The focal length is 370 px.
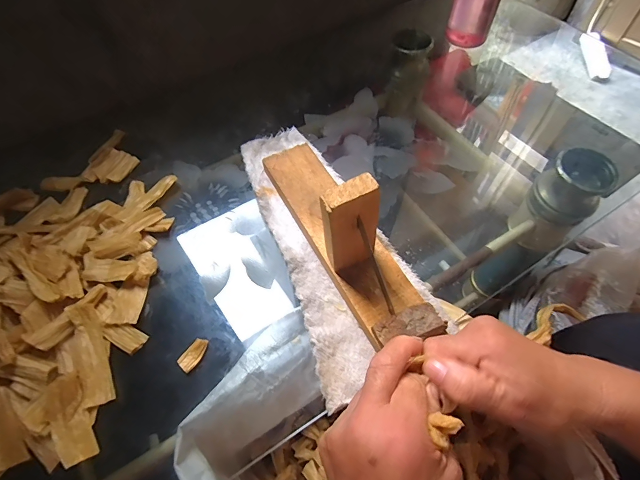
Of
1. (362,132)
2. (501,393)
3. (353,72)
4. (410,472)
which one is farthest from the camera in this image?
(353,72)

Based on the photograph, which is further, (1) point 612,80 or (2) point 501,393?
(1) point 612,80

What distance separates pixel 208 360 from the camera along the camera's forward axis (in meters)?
0.327

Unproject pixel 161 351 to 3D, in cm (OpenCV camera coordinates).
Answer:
(-14.5, 10.2, 33.2)

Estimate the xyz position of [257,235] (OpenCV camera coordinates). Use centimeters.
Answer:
(-6.7, -0.5, 39.5)

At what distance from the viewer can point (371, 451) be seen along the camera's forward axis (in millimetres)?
194

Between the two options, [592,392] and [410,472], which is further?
[592,392]

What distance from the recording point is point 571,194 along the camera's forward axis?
0.444 m

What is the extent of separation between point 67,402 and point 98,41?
0.413m

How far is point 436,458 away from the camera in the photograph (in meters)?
0.199

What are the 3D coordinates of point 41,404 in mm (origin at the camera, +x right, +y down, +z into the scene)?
(-224, 132, 294)

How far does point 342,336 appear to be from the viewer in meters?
0.331

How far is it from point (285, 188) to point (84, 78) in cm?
30.1

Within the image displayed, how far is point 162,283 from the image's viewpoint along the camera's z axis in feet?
1.221

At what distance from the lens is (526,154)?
2.608ft

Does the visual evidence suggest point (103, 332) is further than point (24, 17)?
No

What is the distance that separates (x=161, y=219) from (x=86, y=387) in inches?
7.06

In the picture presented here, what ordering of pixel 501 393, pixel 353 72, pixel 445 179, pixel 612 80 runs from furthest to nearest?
pixel 612 80, pixel 353 72, pixel 445 179, pixel 501 393

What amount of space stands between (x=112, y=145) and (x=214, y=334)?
0.987ft

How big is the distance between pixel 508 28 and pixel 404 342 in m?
1.662

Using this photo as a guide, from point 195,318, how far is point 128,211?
15.9 cm

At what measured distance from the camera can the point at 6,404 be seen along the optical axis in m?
0.296

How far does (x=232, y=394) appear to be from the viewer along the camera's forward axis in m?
0.370
